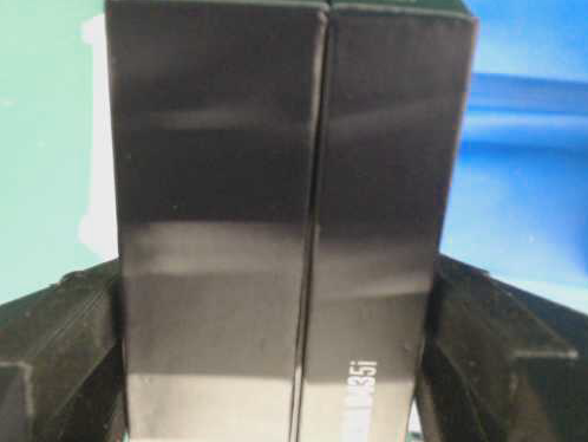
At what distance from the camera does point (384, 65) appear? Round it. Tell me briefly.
10 cm from the camera.
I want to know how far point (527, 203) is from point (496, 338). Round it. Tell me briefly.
31 cm or so.
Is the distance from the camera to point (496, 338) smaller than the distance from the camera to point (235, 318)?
Yes
